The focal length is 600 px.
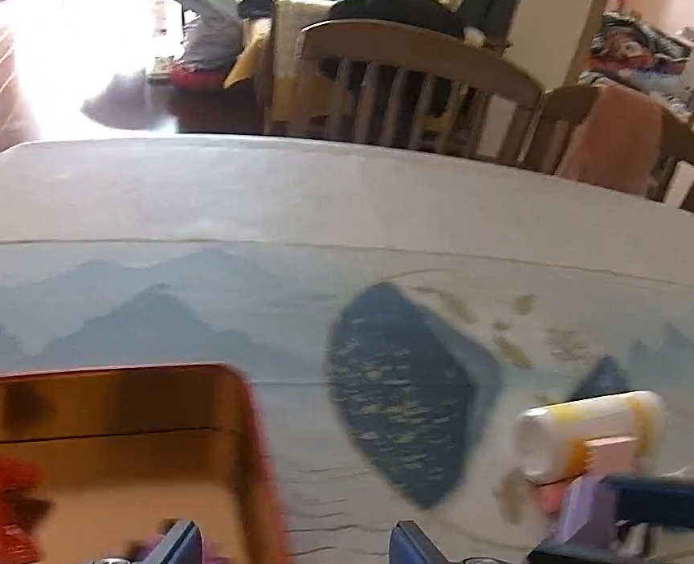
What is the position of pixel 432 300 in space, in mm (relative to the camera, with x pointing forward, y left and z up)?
(456, -65, -13)

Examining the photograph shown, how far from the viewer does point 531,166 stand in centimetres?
110.3

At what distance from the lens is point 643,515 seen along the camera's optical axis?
0.19m

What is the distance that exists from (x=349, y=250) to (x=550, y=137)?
75.2 cm

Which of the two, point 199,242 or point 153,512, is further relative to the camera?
point 199,242

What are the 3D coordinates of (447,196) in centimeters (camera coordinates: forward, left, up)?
(59.4, -10.0, 8.7)

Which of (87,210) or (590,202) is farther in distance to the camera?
(590,202)

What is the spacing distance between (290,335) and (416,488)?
13.3cm

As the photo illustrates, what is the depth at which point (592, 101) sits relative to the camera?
1051 mm

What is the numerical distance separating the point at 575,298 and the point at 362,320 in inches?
8.34

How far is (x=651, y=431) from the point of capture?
0.34 metres

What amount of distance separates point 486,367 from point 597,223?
1.041 ft

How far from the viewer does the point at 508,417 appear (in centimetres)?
37.9

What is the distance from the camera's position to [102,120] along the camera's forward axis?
227.6 centimetres

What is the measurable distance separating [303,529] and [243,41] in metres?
2.25

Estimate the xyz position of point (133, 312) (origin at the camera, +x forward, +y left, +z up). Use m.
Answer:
(0.383, 0.141, -0.017)

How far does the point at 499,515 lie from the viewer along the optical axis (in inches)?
12.52

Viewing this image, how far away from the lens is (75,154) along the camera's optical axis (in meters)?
0.53

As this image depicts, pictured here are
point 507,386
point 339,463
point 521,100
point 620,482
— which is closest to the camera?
point 620,482

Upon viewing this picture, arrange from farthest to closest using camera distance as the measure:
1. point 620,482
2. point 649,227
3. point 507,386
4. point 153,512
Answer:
point 649,227, point 507,386, point 153,512, point 620,482

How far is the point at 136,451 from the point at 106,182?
28.9cm

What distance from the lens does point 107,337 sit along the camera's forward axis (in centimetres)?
36.1
